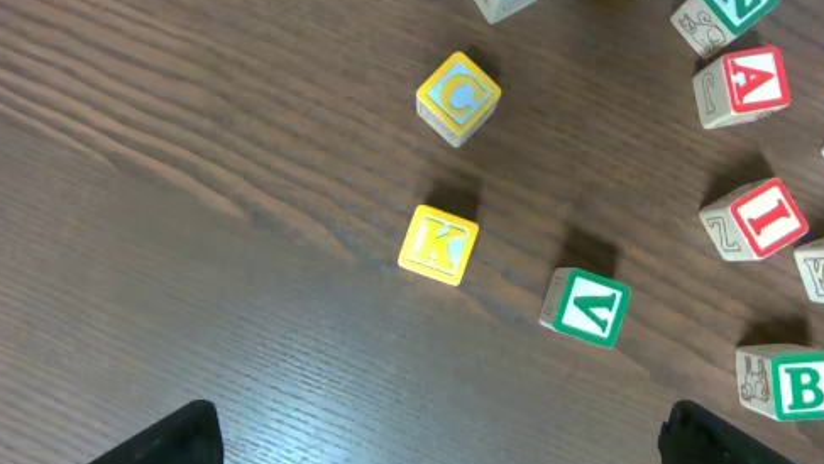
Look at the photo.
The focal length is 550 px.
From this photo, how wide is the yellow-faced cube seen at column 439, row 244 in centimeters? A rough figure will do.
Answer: 3 cm.
